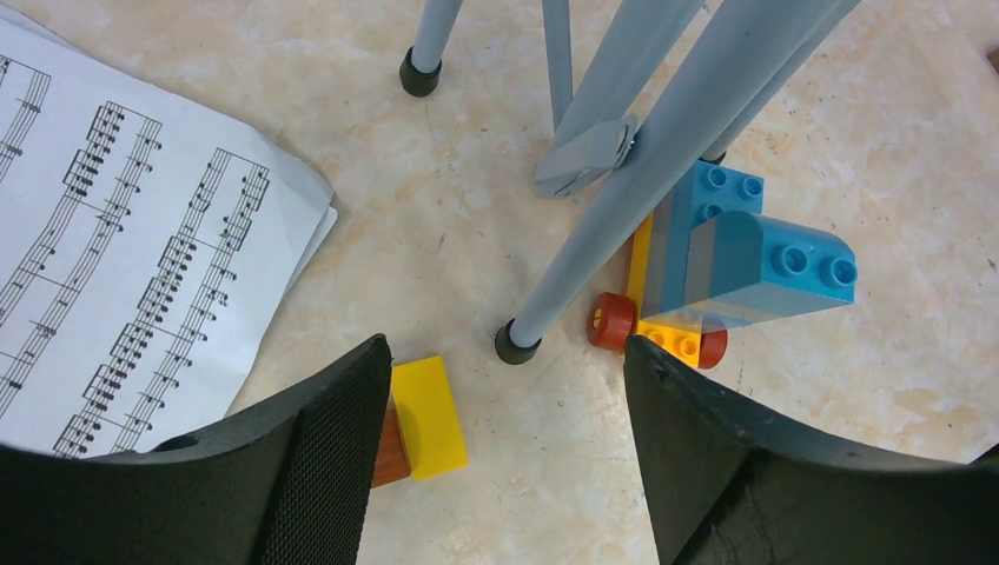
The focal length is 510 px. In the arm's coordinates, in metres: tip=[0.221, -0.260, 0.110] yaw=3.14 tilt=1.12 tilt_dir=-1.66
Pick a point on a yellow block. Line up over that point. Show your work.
Yellow block: pixel (421, 391)
Going straight down, the gripper lands at: (470, 372)
Error right in the picture ≈ -0.023 m
Error up in the picture ≈ -0.009 m
Picture right, in the arm's axes = (cos(yaw), sin(yaw)) = (cos(3.14), sin(3.14)) = (-1.000, 0.002)
Picture up, in the arm's axes = (-sin(yaw), cos(yaw)) = (-0.002, -1.000)
Move = error right × picture right + error up × picture up = -0.023 × (-1.000, 0.002) + (-0.009) × (-0.002, -1.000) = (0.023, 0.009) m
New position = tip + move = (0.221, -0.260) + (0.023, 0.009) = (0.244, -0.251) m
Distance to move = √(0.023² + 0.009²) = 0.025 m
Already lined up (within 0.02 m)? 0.025 ≥ 0.02, so no
